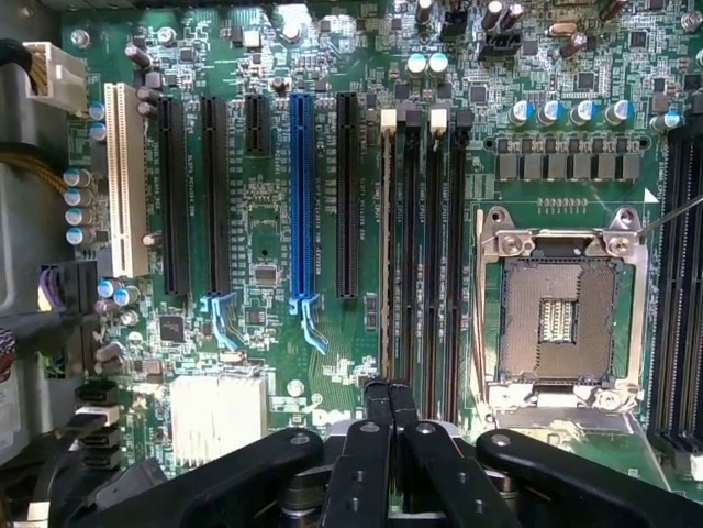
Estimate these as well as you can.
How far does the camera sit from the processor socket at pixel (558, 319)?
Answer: 19.6 cm
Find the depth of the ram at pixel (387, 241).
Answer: 19.6 cm
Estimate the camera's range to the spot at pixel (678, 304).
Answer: 19.0 cm
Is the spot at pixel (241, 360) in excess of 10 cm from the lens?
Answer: yes
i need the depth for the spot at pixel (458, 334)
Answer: 19.8 cm
